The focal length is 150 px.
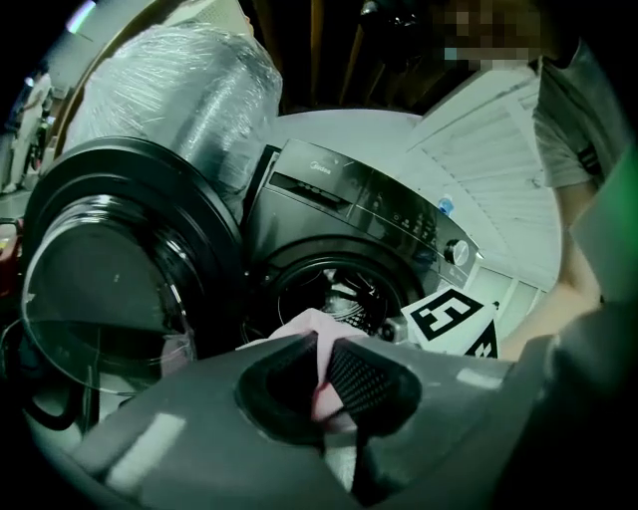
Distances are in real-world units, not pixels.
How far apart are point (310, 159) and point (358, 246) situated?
8.39 inches

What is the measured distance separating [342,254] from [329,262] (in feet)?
0.107

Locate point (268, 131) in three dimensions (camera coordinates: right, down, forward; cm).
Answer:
(-18.4, -44.3, 42.5)

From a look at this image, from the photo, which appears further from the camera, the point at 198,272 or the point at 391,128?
the point at 391,128

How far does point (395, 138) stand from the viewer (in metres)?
1.384

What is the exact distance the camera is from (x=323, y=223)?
0.978ft

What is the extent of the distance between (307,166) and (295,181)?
42 millimetres

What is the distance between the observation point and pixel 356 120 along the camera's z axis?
4.073ft

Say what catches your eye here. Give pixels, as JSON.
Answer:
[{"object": "cloth", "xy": [320, 335]}]

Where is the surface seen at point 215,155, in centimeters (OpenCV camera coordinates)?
(-24.7, -23.9, 27.2)

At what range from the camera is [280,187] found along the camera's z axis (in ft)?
0.984

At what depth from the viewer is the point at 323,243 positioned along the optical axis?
31.1 centimetres

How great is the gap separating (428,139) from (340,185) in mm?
2299

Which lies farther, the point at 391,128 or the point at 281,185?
the point at 391,128

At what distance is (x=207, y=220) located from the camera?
0.187 metres

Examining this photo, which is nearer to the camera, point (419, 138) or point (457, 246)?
point (457, 246)

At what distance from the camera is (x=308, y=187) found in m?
0.295

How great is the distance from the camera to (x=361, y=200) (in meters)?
0.289
